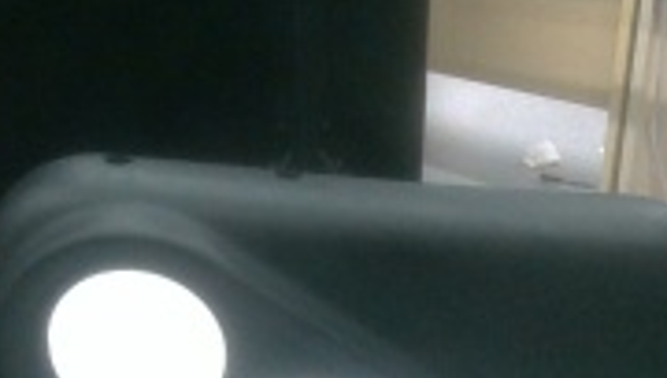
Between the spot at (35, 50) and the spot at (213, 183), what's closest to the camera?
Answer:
The spot at (213, 183)
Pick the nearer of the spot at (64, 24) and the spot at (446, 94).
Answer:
The spot at (64, 24)
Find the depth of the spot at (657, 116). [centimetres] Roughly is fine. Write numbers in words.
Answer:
One hundred sixty-nine centimetres
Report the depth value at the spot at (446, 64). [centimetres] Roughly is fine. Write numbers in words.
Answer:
Two hundred one centimetres
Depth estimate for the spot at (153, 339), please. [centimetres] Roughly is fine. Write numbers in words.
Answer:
Eight centimetres
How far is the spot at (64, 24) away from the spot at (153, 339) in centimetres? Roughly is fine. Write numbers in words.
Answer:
One hundred thirty-six centimetres
